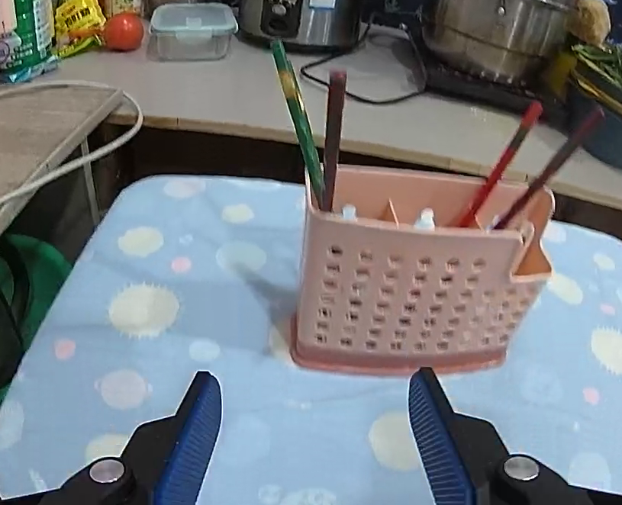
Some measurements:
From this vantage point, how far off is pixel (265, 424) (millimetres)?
318 mm
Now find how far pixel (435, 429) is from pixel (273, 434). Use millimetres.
240 mm
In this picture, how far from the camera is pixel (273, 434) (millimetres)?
312 mm
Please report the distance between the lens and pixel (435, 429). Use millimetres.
95 mm
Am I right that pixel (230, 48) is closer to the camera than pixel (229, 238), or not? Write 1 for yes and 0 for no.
0
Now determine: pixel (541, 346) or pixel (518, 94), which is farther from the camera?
Pixel (518, 94)
